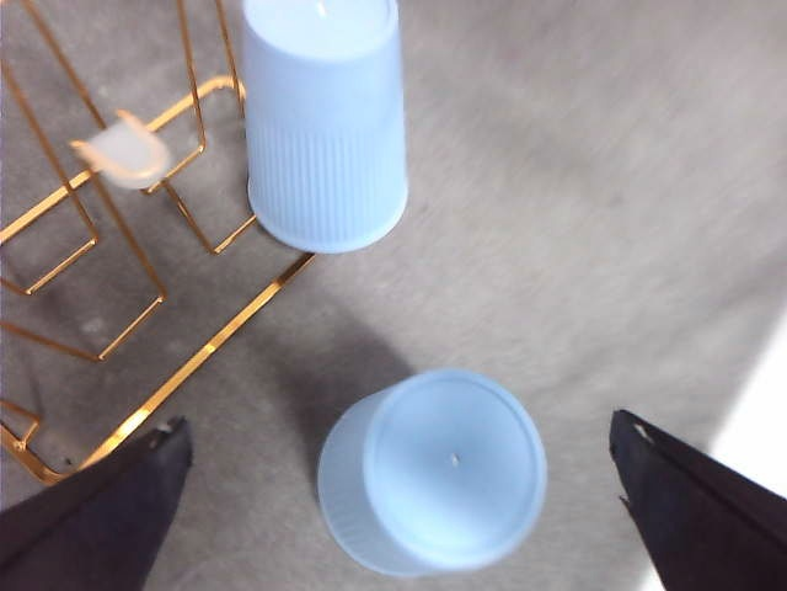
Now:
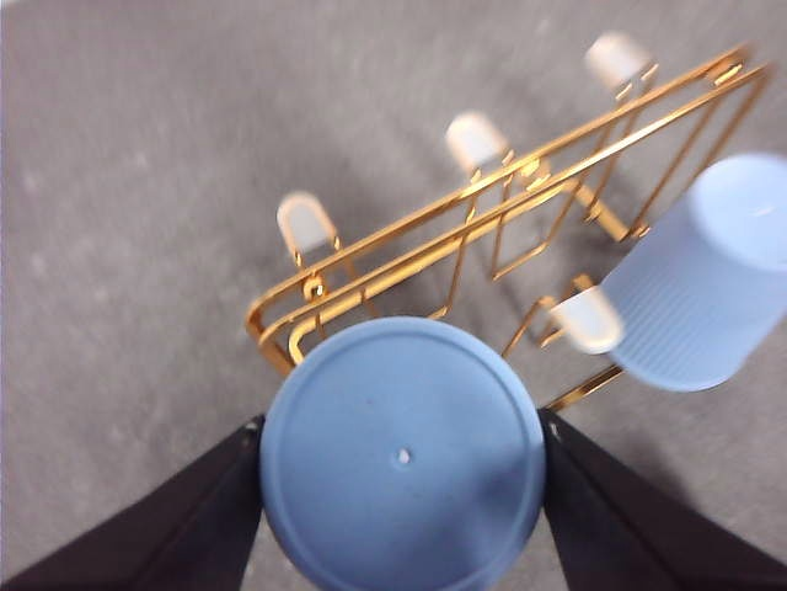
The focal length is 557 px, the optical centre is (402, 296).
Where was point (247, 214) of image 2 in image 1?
out of view
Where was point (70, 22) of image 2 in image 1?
out of view
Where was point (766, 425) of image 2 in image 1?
[457, 273]
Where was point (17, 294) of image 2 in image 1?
out of view
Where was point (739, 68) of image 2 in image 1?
out of view
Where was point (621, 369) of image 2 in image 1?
[311, 256]
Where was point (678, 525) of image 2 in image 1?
on the gripper
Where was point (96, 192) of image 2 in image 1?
out of view
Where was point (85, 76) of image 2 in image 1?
out of view
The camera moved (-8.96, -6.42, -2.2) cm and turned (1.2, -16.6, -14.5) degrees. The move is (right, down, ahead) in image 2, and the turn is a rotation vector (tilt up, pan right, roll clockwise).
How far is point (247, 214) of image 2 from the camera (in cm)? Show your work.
In image 1: out of view, so can't triangulate
Depth by eye ≈ 40.5 cm
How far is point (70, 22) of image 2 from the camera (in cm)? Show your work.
In image 1: out of view, so can't triangulate
Depth by eye ≈ 48.8 cm
